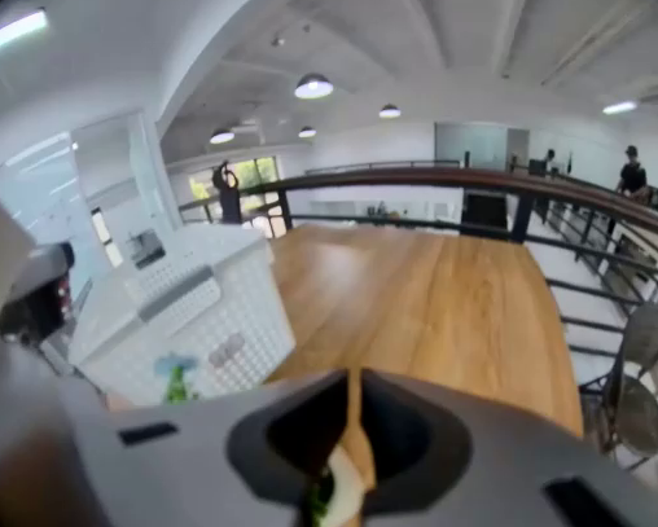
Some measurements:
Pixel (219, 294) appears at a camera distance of 20.0 cm.
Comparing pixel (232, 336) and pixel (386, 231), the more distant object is pixel (386, 231).
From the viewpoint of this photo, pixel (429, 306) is 35.5 cm away.
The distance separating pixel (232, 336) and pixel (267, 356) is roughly 8.0 cm.
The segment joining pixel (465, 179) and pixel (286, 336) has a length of 76.8 cm.
